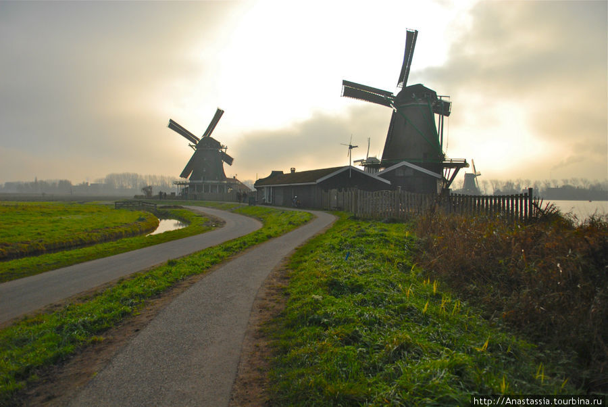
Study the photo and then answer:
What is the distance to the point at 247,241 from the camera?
16000 mm

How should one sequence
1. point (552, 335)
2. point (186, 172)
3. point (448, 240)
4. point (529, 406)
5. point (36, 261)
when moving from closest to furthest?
point (529, 406) → point (552, 335) → point (448, 240) → point (36, 261) → point (186, 172)

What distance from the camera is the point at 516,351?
14.6ft

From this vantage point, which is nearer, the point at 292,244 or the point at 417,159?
the point at 292,244

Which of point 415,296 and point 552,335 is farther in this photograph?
point 415,296

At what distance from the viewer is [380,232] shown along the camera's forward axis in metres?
13.4

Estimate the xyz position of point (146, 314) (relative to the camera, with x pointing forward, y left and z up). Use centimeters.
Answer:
(691, 337, -237)

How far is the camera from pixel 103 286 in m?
9.91

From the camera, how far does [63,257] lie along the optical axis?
15258 millimetres

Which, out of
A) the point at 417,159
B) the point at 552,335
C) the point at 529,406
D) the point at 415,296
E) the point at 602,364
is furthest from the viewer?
the point at 417,159

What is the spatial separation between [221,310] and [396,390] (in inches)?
170

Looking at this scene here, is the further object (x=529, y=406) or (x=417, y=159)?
(x=417, y=159)

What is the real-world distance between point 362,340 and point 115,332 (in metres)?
4.63

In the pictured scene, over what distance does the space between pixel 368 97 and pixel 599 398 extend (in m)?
42.4

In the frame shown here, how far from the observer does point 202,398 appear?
390 centimetres

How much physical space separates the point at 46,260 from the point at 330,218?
1700 cm

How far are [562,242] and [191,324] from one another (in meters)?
7.15

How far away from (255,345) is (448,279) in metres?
4.82

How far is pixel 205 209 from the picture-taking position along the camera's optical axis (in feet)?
157

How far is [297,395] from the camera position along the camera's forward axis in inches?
152

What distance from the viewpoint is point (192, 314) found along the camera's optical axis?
6684mm

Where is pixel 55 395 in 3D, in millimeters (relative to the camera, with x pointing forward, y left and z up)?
(4227, 3251, -2501)

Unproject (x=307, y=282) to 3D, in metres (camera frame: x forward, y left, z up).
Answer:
(8.09, -0.09, -1.97)
